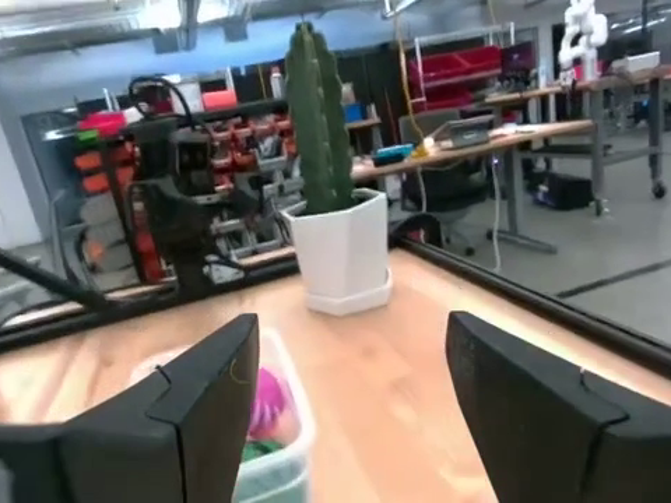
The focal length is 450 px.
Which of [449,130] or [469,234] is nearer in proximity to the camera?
[449,130]

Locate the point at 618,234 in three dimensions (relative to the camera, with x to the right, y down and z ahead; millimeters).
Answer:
(1836, -113, 3049)

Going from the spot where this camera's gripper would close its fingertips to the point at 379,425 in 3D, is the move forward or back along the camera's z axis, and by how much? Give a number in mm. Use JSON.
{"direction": "forward", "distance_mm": 263}

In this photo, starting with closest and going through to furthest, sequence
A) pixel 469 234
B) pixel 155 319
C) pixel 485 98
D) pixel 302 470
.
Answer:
pixel 302 470 → pixel 155 319 → pixel 469 234 → pixel 485 98

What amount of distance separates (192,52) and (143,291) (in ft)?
15.153

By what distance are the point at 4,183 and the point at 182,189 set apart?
505.6 centimetres

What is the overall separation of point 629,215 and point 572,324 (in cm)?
347.3

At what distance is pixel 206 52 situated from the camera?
474.0 cm

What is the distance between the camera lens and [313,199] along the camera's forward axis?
0.586 m

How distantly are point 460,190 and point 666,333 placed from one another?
157.4 cm

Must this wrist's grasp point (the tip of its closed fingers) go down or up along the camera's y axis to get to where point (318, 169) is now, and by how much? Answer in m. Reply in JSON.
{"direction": "up", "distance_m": 0.121}

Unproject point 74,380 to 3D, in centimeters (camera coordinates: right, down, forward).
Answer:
(-32.1, 15.9, 53.6)

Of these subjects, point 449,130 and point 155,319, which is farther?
point 449,130

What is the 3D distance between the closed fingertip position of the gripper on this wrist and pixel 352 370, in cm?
36.3

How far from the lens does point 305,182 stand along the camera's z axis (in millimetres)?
585

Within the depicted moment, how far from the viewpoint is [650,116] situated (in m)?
3.799

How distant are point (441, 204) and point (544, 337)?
279.5 cm

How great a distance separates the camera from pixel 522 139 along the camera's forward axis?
2.660 meters

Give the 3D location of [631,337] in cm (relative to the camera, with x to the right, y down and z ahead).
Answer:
(25.6, 7.5, 40.7)

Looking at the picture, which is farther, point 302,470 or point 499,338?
point 302,470

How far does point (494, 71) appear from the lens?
4.354m

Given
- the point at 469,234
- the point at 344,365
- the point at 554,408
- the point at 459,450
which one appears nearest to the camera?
the point at 554,408

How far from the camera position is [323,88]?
1.775ft

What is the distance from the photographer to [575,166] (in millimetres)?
4085

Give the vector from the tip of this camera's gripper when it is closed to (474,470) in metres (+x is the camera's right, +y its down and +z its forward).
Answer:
(0.091, 0.130, 0.204)

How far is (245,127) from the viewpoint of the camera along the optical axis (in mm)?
2298

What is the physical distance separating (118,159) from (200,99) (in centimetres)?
66.4
